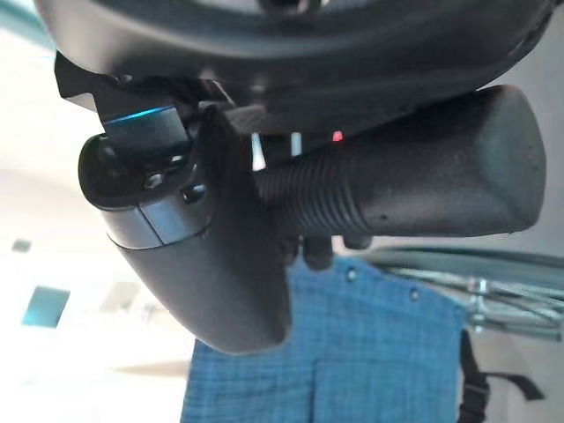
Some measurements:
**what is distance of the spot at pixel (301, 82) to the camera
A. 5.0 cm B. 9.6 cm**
A

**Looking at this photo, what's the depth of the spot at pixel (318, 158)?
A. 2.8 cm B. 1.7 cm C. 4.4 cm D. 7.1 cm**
D

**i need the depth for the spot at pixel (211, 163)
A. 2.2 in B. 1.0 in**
A

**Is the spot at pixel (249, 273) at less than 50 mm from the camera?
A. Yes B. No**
B

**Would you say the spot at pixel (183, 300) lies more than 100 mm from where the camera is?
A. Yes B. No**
B

